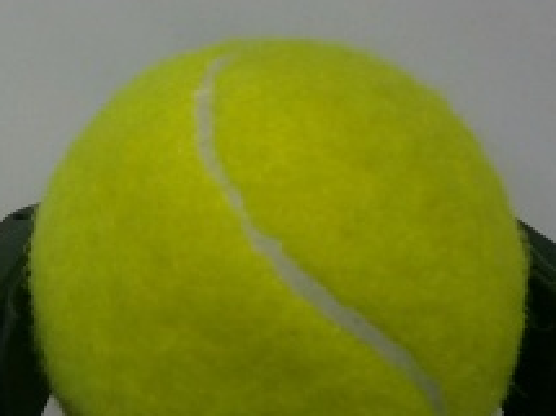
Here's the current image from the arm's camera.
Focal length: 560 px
* **distance camera to the yellow tennis ball seen at 280,282:** 5 centimeters
* **less depth (the surface at 50,251 vs the surface at 89,96):** The surface at 50,251
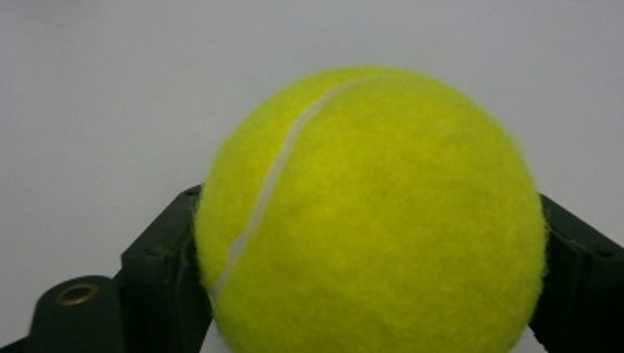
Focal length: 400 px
* **distance camera to the tennis ball seen at 368,241:** 5 centimeters
* **less depth (the surface at 115,296 vs the surface at 61,109):** The surface at 115,296
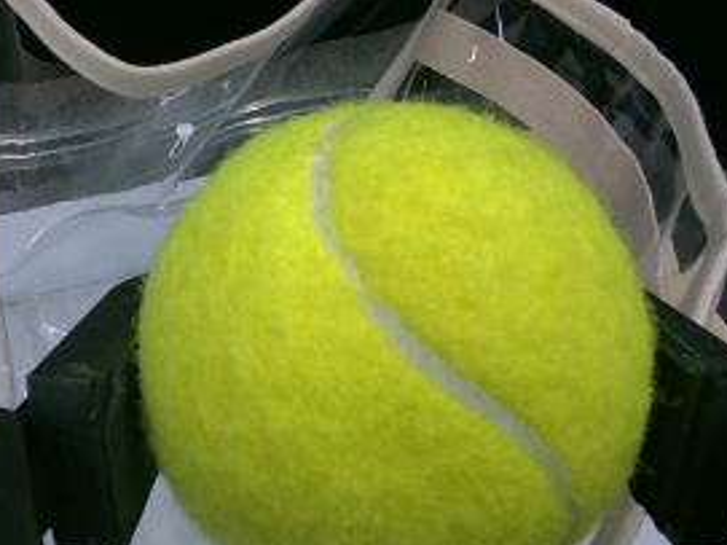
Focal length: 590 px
* **distance camera to the surface at 701,52:** 139 centimeters
* **less depth (the surface at 567,135 vs the surface at 1,226):** The surface at 567,135
